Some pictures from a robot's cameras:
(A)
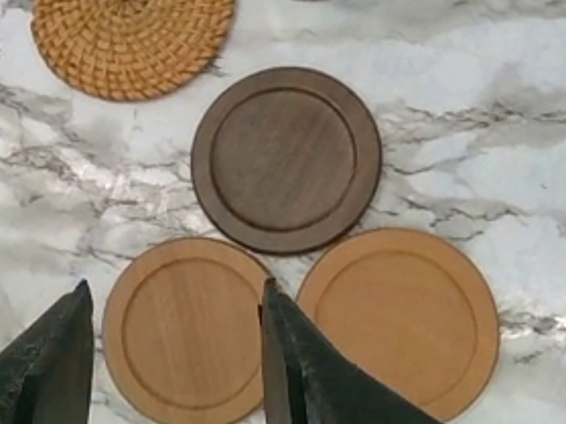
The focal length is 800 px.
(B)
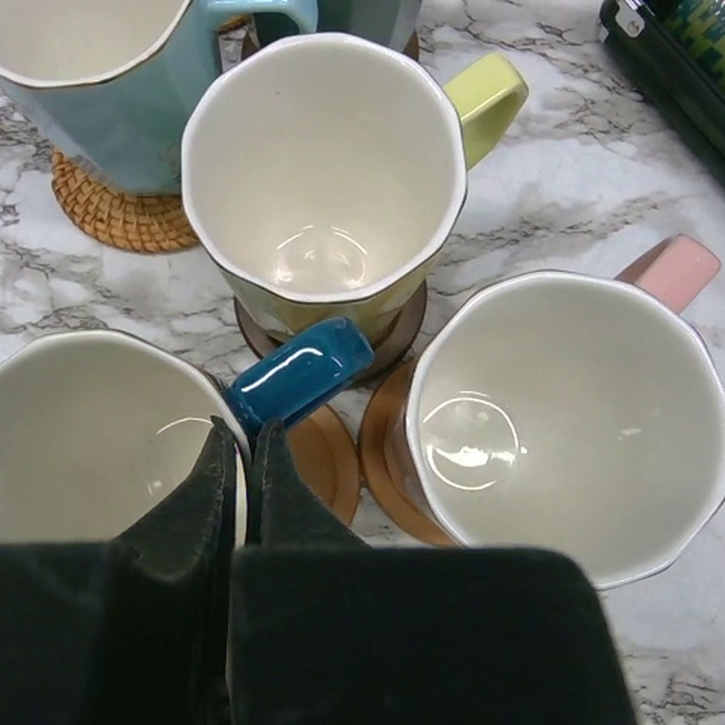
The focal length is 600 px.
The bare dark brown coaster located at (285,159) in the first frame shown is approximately 8.9 centimetres in width.
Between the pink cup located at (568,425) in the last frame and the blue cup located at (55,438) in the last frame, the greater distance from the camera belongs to the pink cup.
